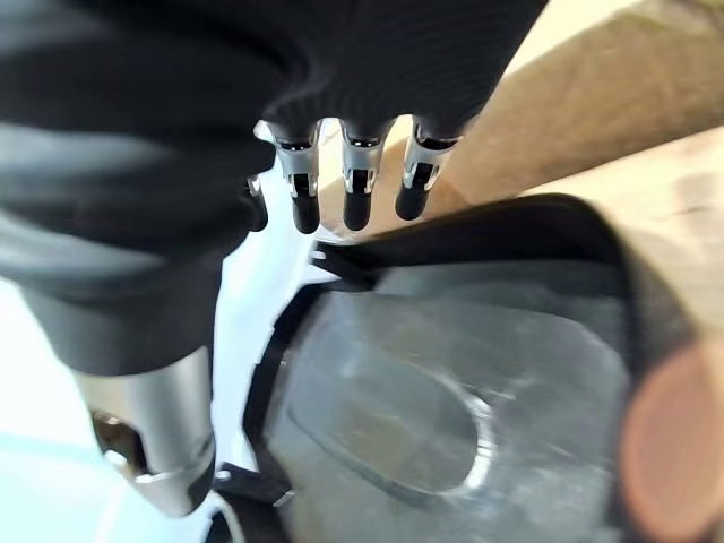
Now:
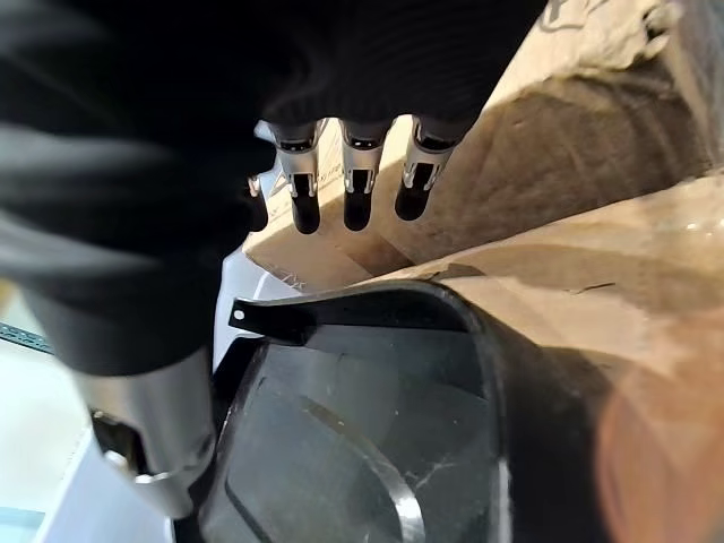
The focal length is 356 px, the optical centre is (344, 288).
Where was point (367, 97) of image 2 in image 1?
on the gripper
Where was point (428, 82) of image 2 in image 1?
on the gripper
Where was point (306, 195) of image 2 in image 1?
on the gripper
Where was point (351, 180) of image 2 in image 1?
on the gripper
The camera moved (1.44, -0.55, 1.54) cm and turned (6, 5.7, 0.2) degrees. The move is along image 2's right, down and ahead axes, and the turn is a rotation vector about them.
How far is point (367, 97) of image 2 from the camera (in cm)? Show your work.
Same point in image 1: it moves with the camera, so can't triangulate
Estimated depth ≈ 7.1 cm
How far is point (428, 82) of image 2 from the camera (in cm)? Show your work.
Same point in image 1: it moves with the camera, so can't triangulate
Estimated depth ≈ 6.9 cm
